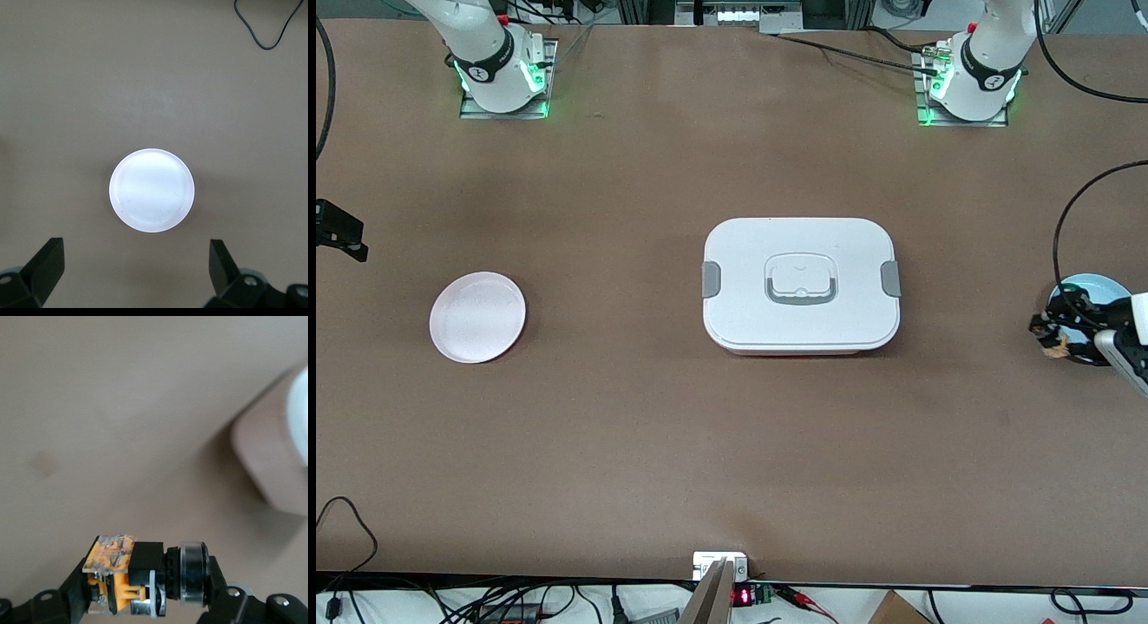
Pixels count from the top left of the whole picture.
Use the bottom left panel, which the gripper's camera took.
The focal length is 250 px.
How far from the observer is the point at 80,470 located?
31.9 centimetres

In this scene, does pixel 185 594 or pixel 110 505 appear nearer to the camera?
pixel 185 594

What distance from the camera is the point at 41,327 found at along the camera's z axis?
1.027 ft

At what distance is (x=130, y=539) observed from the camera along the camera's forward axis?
151mm

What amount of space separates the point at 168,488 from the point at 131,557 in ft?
0.769

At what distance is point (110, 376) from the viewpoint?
1.122 feet

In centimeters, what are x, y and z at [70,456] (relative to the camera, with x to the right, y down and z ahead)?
(-10.4, -1.6, 31.5)

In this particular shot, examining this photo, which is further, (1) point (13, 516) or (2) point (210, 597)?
(1) point (13, 516)

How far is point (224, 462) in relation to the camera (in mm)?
406

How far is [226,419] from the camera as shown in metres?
0.413

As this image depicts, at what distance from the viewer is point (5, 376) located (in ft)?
0.966

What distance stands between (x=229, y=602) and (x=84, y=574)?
79 mm

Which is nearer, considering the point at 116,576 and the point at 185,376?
the point at 116,576

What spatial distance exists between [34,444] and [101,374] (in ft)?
0.416

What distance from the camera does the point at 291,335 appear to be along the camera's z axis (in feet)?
1.613

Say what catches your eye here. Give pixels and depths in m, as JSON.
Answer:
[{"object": "orange switch", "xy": [121, 586], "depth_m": 0.124}]

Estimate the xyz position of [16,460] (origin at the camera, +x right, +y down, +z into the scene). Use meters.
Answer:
(-0.159, -0.011, 0.292)

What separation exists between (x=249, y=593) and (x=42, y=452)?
0.383 m
